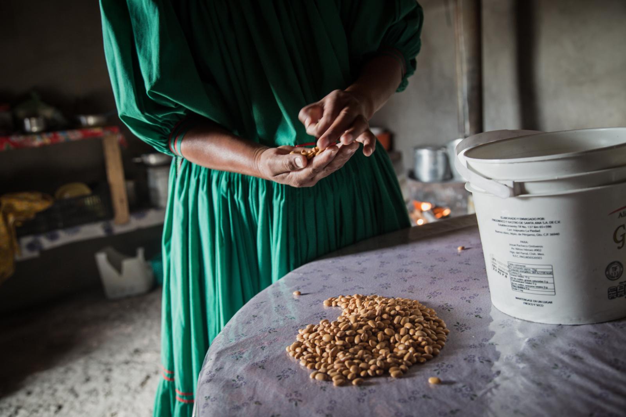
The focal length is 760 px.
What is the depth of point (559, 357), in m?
1.143
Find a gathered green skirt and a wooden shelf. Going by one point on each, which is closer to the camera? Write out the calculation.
Gathered green skirt: at (252, 248), depth ~ 148.5 cm
Wooden shelf: at (87, 232), depth ~ 284.7 cm
Comparison: 148.5 < 284.7
Closer: gathered green skirt
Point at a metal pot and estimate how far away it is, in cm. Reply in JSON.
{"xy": [156, 177], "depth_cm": 300.0}
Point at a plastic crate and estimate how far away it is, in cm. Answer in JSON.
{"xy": [71, 213], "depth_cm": 281.6}
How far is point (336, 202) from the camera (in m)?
1.507
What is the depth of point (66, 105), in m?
3.043
